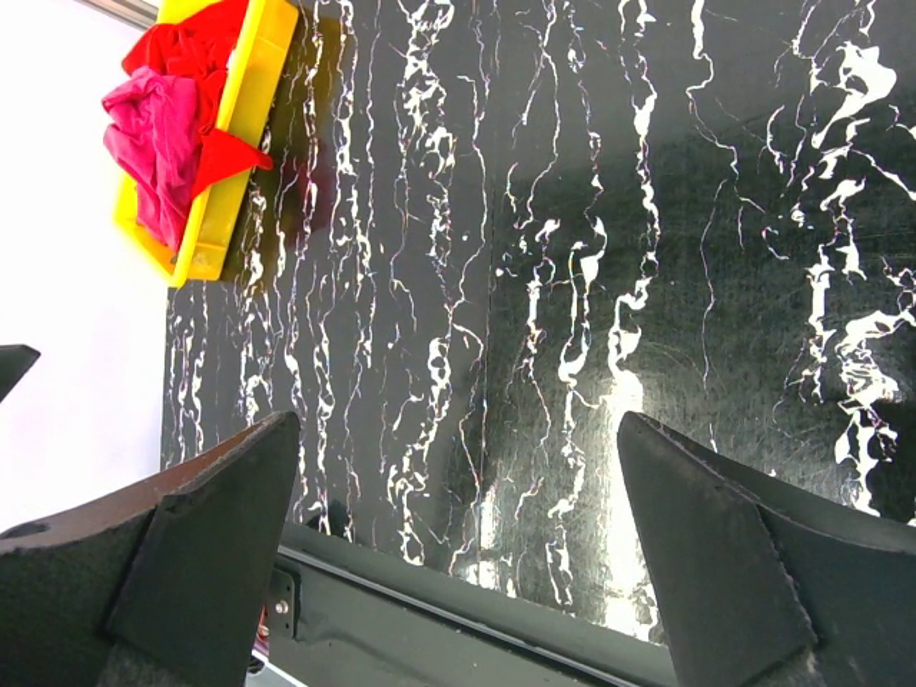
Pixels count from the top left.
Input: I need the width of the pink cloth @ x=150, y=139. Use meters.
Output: Roughly 0.088 m.
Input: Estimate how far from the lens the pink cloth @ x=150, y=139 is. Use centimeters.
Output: Roughly 61.8 cm.
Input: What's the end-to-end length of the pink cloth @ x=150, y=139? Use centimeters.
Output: Roughly 19.7 cm.
